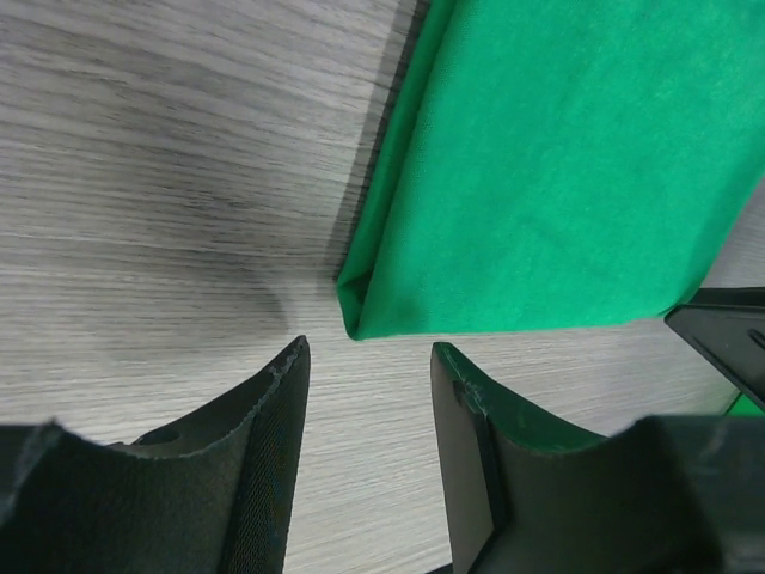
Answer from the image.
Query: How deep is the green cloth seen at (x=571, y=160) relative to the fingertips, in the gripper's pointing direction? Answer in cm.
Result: Approximately 6.0 cm.
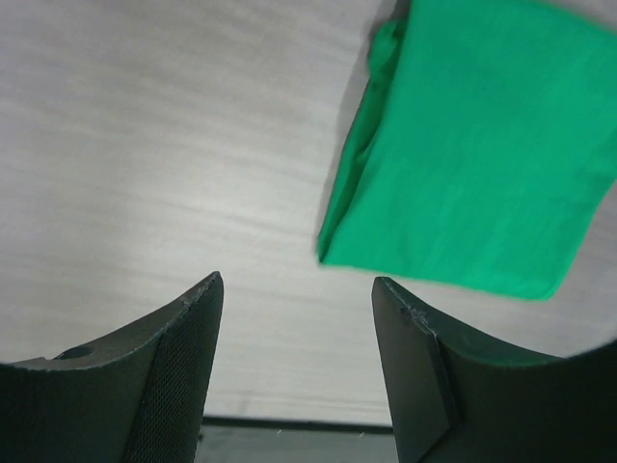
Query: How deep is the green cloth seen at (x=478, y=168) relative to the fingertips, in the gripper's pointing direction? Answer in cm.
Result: Approximately 15.0 cm.
